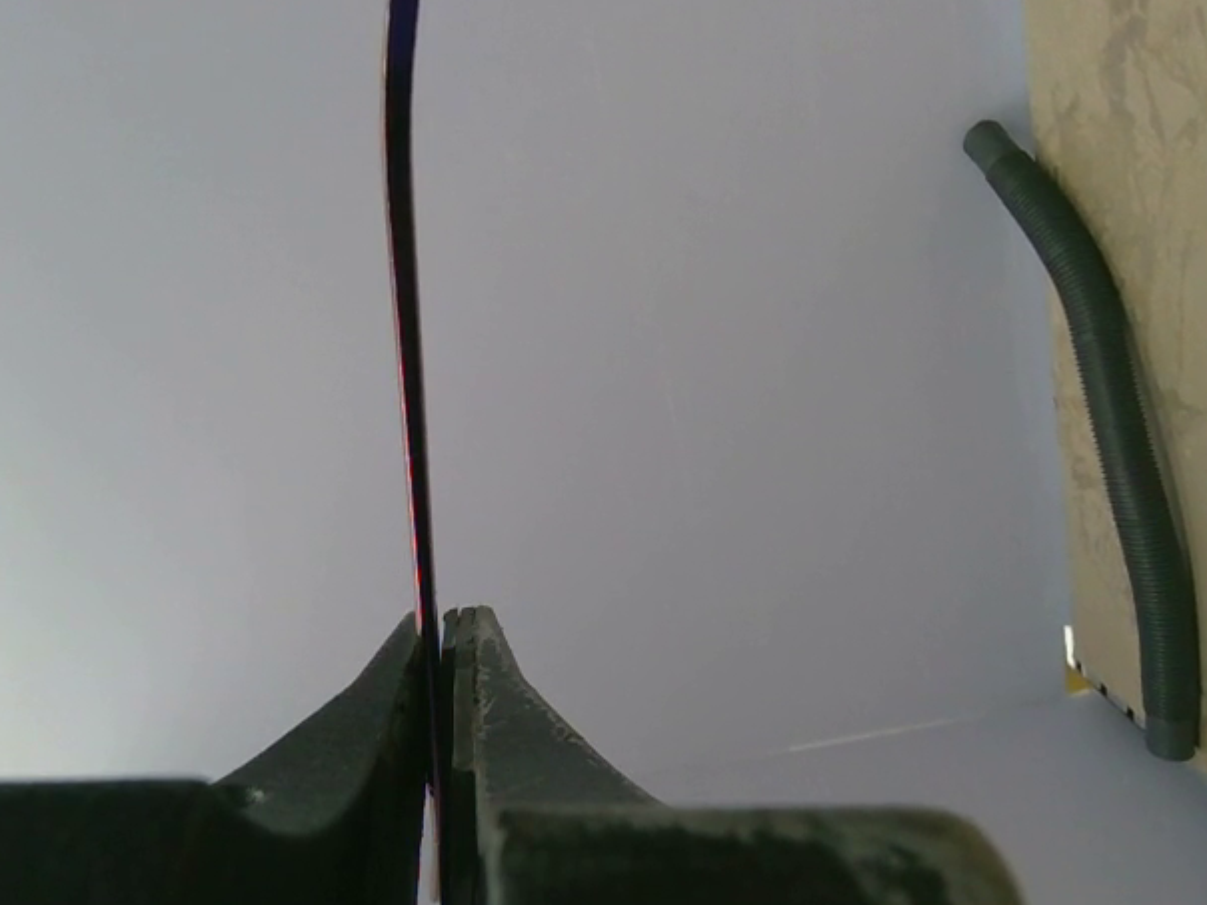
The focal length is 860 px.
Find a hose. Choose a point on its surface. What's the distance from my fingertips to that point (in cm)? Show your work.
Where the fingertips would meet: at (453, 623), depth ≈ 14.8 cm
Hose: at (1160, 568), depth ≈ 44.9 cm
Forward = object depth − fingertip depth = 44.9 − 14.8 = 30.1 cm
Right of the fingertips ≈ 35.7 cm
Down from the fingertips ≈ 2.3 cm
Total distance = √(forward² + right² + down²) = √(30.1² + 35.7² + 2.3²) = 46.8 cm
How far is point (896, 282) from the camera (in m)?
0.56
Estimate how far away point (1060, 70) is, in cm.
45.9
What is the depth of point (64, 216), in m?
0.55
